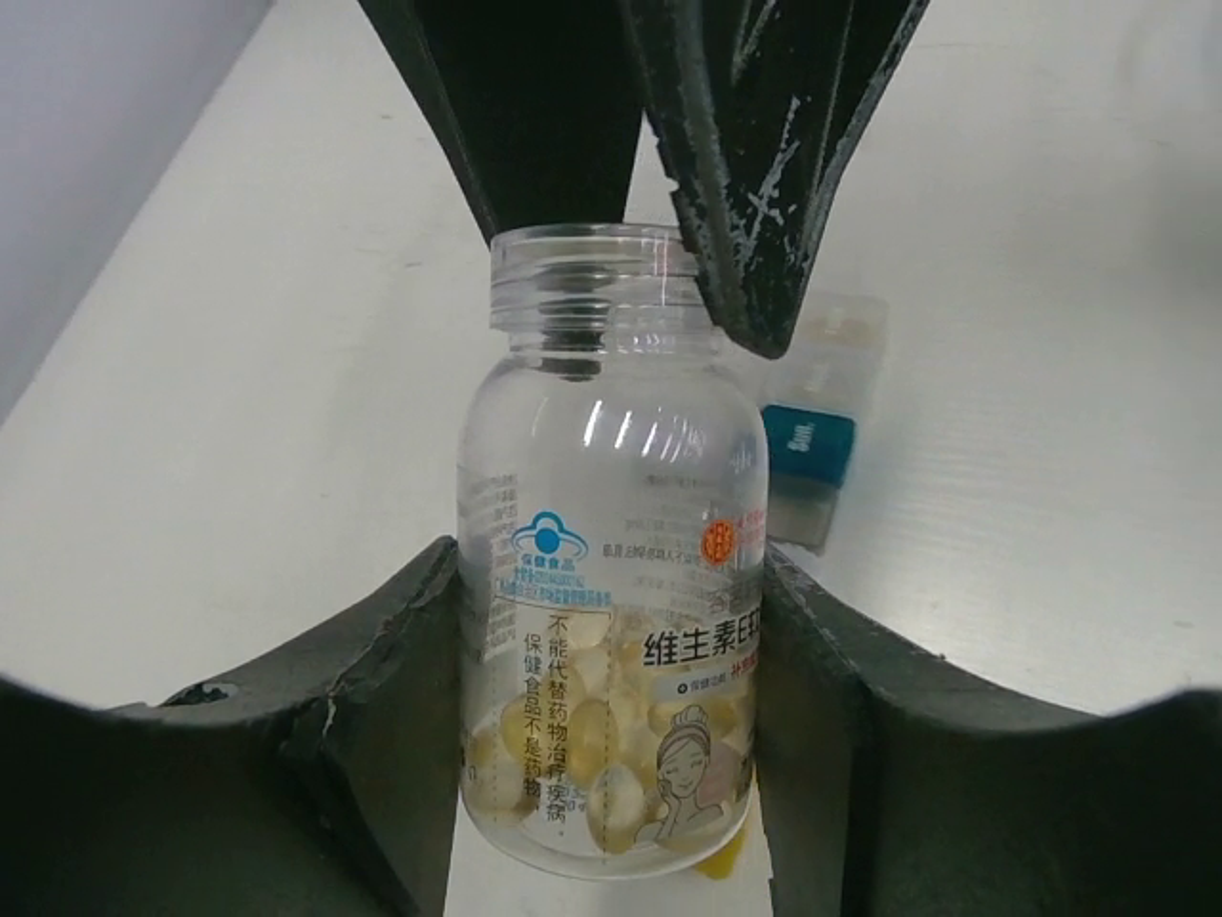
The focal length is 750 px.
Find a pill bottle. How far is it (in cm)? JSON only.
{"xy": [613, 453], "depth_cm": 10.1}
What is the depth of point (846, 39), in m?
0.109
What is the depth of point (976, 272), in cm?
33.0
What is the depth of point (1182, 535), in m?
0.261
